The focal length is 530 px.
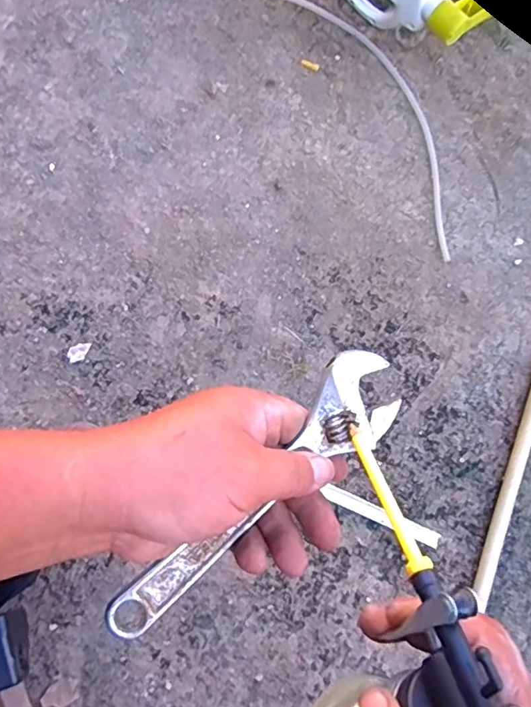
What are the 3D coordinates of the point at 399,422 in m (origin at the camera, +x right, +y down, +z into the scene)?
(0.187, 0.097, 0.745)

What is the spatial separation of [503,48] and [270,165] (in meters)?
0.442

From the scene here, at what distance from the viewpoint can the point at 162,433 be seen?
241mm

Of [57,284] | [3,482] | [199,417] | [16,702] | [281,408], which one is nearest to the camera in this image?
[3,482]

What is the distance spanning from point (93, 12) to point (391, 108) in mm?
488

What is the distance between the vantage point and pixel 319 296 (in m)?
0.774

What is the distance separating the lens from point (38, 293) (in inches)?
29.53

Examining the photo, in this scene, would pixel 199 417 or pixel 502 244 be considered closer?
pixel 199 417

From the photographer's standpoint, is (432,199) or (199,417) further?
(432,199)

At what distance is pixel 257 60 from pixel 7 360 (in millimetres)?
590

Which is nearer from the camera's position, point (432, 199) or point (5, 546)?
point (5, 546)

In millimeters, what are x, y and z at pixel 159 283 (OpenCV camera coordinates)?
(-152, -100, 762)

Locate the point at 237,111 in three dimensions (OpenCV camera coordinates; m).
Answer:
(-0.043, -0.372, 0.813)

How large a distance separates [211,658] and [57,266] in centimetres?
56.2

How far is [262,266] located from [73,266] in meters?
0.272

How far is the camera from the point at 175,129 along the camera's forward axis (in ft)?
2.635

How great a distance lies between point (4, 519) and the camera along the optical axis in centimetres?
21.8

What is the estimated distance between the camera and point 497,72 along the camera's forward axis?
0.860m

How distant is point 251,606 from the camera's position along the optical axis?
0.681 meters

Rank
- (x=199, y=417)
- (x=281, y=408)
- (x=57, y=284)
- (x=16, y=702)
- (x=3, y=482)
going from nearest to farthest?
1. (x=3, y=482)
2. (x=199, y=417)
3. (x=281, y=408)
4. (x=16, y=702)
5. (x=57, y=284)

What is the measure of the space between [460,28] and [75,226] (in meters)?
0.617

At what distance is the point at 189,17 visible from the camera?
832 millimetres

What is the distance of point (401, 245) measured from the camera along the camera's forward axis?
2.606 feet
